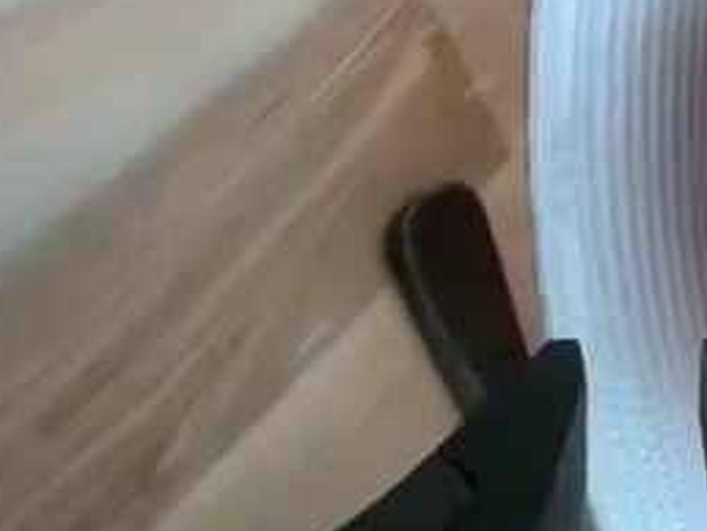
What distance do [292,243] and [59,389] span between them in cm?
3.3

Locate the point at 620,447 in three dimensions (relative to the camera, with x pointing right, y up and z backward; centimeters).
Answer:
(4.9, -3.4, -16.1)

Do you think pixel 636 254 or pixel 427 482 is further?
pixel 636 254

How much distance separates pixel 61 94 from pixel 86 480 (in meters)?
0.042

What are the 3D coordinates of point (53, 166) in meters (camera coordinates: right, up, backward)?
(-0.031, 0.011, -0.106)

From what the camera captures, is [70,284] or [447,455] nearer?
[447,455]

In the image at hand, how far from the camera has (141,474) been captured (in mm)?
110

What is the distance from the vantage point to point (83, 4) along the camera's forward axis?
10.9cm

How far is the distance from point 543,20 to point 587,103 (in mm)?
17

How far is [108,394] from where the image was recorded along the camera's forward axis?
0.108 metres

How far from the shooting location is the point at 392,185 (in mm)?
133

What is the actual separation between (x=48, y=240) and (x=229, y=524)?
4.0cm

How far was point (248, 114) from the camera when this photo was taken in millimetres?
120

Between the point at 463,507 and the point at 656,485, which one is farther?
the point at 656,485

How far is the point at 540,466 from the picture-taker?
0.235ft

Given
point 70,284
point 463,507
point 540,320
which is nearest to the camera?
point 463,507

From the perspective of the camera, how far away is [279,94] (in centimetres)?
12.3

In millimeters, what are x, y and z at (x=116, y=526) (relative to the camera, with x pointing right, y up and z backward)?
(-25, -29, -108)

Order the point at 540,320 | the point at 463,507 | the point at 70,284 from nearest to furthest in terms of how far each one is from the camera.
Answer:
1. the point at 463,507
2. the point at 70,284
3. the point at 540,320

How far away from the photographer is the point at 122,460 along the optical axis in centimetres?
10.9

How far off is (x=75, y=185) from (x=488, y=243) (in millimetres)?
64

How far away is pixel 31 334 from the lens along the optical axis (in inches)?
4.10

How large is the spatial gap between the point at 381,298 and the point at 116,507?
4.3 cm
